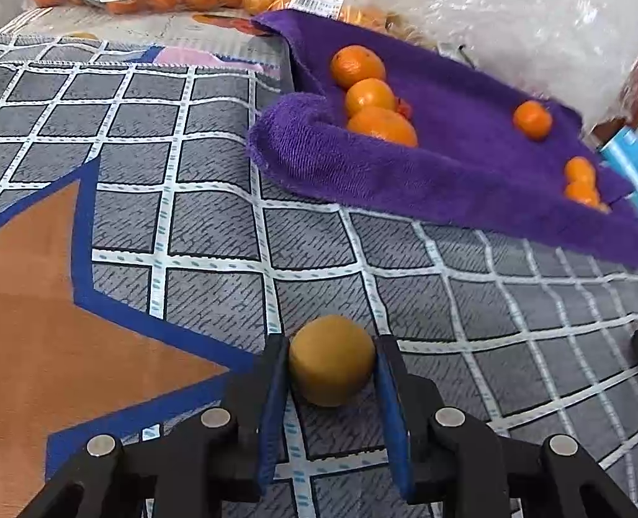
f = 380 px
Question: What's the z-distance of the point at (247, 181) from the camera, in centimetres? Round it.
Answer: Approx. 17 centimetres

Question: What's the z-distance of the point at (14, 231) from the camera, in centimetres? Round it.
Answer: Approx. 12 centimetres

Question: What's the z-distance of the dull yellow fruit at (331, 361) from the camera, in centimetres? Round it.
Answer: Approx. 11 centimetres

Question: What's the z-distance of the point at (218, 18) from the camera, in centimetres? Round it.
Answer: Approx. 31 centimetres

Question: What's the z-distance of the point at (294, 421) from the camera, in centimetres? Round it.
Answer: Approx. 11 centimetres

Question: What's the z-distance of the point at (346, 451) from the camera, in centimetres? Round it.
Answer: Approx. 11 centimetres

